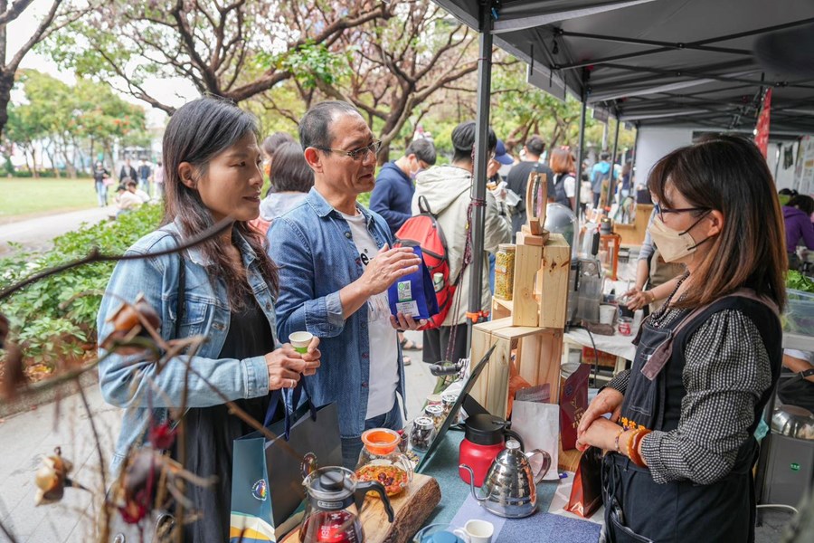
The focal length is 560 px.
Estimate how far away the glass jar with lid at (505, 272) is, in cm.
259.6
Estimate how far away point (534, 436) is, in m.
1.994
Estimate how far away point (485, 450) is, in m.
1.854
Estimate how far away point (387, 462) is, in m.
1.669
